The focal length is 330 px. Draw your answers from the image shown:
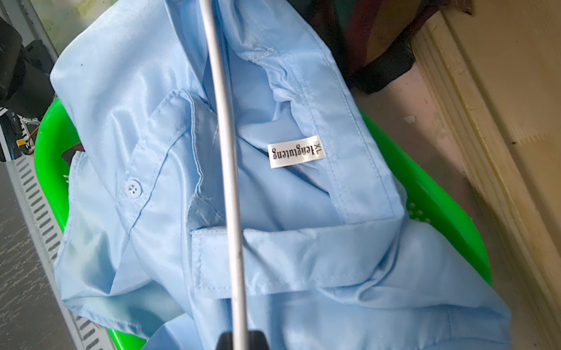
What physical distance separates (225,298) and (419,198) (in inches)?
6.33

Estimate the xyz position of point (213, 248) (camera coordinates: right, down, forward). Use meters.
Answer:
(-0.040, 0.040, 0.191)

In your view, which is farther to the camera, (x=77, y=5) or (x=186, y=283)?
(x=77, y=5)

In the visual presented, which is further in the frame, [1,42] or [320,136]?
[1,42]

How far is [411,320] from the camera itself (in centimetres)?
20.7

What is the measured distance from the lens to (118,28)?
0.616ft

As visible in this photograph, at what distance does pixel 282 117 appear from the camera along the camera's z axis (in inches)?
9.02

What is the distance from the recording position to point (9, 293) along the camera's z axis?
1.215ft

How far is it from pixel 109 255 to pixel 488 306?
0.266 m

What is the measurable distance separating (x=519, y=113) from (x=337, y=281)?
0.933 feet

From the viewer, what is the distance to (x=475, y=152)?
0.328 m

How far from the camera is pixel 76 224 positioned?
267 mm

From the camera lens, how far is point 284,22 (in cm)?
19.9

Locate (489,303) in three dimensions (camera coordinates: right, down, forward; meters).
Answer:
(0.119, 0.069, 0.215)

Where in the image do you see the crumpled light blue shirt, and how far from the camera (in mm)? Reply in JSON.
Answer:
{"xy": [268, 210], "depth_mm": 214}

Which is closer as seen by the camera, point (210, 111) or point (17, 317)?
point (210, 111)

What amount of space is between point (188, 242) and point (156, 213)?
3.1 centimetres

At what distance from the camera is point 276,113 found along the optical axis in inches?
9.07
